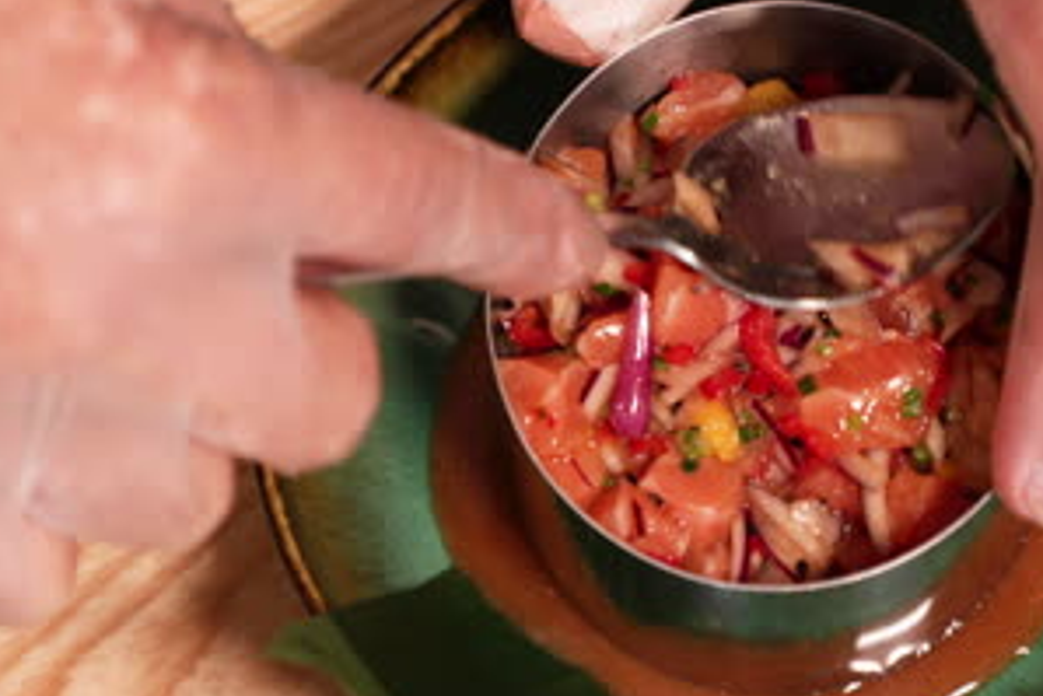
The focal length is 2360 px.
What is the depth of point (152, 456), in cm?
29.2
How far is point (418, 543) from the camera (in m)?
0.38
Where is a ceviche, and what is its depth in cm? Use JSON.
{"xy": [754, 379], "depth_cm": 37.4}
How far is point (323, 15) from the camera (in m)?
0.42
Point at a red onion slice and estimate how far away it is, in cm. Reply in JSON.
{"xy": [635, 372], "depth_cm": 36.5}
